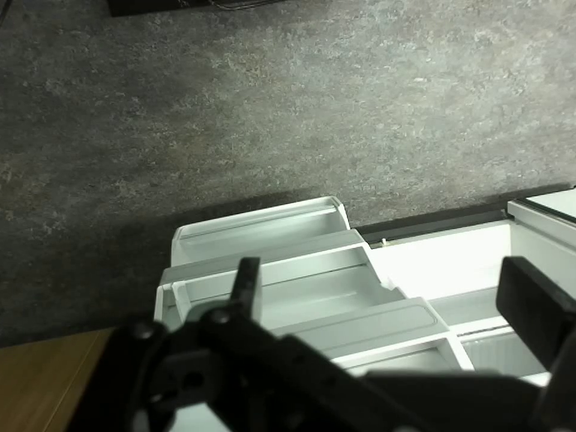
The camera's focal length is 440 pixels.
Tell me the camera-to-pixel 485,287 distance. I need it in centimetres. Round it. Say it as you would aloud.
one hundred thirty-three centimetres
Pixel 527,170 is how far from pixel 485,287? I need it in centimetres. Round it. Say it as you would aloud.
forty-two centimetres
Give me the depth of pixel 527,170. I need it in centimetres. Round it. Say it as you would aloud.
one hundred forty-three centimetres
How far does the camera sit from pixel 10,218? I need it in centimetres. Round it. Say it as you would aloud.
one hundred twenty-eight centimetres
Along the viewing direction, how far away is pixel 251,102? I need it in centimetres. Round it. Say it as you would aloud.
one hundred twenty-seven centimetres
